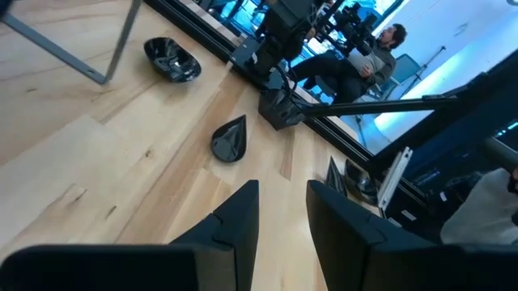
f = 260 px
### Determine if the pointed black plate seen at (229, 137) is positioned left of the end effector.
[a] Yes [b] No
[a] Yes

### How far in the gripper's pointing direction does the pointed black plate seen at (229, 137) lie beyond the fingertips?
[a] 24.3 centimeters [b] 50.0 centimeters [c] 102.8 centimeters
[a] 24.3 centimeters

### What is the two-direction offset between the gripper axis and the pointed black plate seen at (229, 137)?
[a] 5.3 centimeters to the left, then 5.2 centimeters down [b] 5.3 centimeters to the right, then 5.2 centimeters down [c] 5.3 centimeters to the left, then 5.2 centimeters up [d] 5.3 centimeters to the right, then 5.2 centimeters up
[a] 5.3 centimeters to the left, then 5.2 centimeters down

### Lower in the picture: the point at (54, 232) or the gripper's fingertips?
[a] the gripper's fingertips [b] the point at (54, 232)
[b] the point at (54, 232)

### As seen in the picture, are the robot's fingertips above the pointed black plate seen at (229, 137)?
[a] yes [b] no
[b] no

